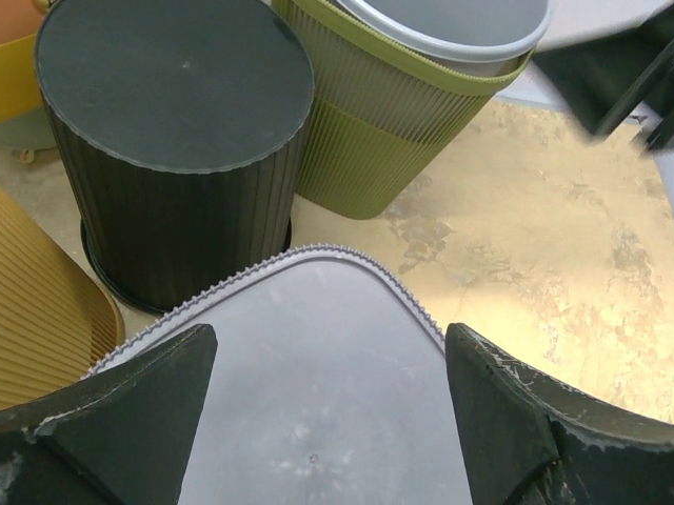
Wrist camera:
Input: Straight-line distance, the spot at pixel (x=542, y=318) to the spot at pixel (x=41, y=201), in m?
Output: about 0.667m
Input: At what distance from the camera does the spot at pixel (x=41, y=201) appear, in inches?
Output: about 20.8in
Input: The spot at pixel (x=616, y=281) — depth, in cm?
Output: about 71.3cm
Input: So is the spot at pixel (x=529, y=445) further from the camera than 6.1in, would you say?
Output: no
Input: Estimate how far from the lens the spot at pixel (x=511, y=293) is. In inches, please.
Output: about 25.6in
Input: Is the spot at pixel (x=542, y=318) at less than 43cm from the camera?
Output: no
